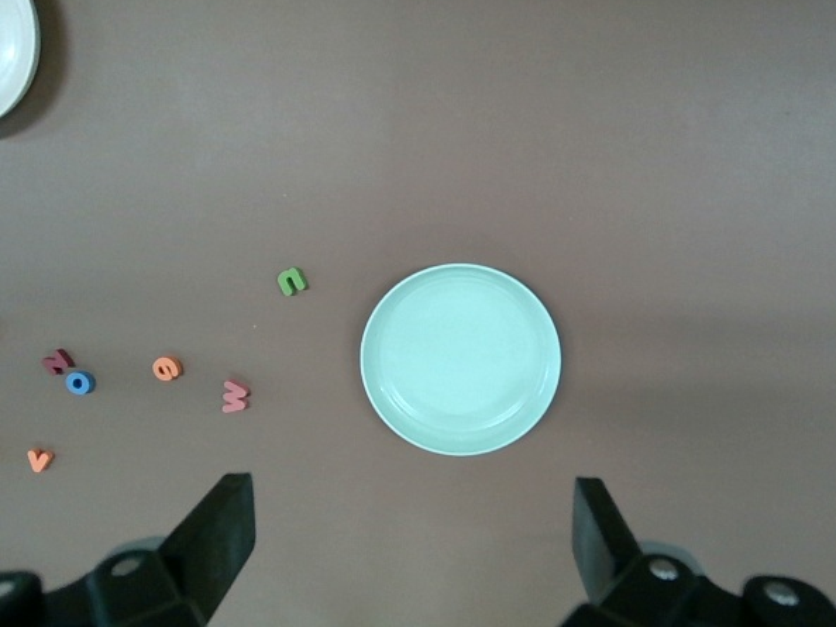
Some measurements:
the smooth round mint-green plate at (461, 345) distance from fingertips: 39.4 centimeters
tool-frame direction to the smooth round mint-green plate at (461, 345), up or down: down
